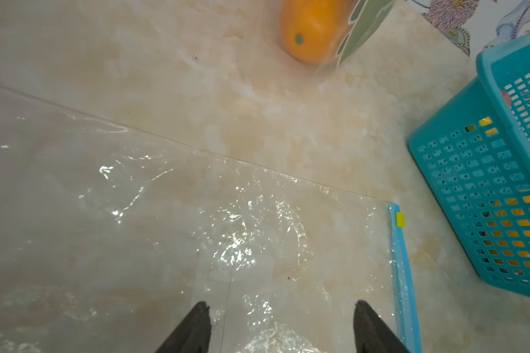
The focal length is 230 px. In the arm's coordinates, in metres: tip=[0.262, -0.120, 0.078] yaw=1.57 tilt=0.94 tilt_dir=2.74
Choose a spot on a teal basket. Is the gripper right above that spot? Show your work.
Teal basket: at (515, 156)
Spot straight below the gripper: (235, 302)
Gap right in the picture ≈ 0.205 m
Gap up in the picture ≈ 0.101 m
Picture right, in the arm's axes = (cos(yaw), sin(yaw)) = (cos(1.57), sin(1.57)) = (0.001, 1.000)
Picture up, in the arm's axes = (-sin(yaw), cos(yaw)) = (-1.000, 0.001)
Move = gap right · picture right + gap up · picture up = 0.205 · (0.001, 1.000) + 0.101 · (-1.000, 0.001) = (-0.101, 0.205) m
Goal = tip + move = (0.262, -0.120) + (-0.101, 0.205) = (0.161, 0.085) m
Distance to move = √((-0.101)² + 0.205²) = 0.229 m
Lined up (within 0.02 m)? 0.229 ≥ 0.02, so no
